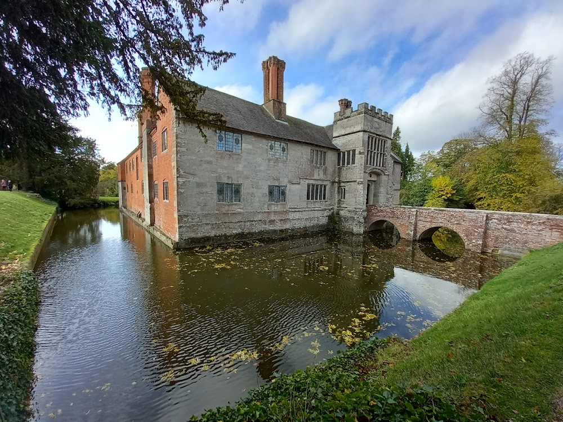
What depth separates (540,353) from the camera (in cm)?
340

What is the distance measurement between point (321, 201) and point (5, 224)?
2012 centimetres

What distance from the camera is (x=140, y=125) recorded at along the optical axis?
23375 mm

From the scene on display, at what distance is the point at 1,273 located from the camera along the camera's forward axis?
23.3 feet

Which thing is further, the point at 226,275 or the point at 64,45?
the point at 226,275

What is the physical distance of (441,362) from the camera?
3820 millimetres

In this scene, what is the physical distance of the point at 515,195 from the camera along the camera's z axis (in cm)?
1797

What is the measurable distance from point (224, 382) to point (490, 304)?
666cm

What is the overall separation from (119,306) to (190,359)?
11.8 ft

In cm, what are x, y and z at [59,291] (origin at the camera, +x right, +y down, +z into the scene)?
(-747, 272, 794)

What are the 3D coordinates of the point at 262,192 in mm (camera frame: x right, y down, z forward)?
(-1393, -1352, 17438)

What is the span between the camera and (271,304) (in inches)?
298

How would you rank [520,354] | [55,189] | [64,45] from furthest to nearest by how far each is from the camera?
[55,189] → [64,45] → [520,354]

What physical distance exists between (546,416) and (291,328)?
4715 millimetres

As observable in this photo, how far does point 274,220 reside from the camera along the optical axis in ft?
60.2

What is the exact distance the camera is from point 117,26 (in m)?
4.79

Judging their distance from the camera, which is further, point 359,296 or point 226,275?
point 226,275

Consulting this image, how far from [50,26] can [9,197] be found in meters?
23.1

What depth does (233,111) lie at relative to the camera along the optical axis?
56.1ft

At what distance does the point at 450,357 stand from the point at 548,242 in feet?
46.6

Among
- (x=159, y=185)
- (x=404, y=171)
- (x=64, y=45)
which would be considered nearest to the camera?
(x=64, y=45)

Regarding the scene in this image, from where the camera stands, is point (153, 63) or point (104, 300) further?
point (104, 300)

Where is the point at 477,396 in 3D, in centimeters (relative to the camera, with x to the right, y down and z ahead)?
(234, 222, 281)
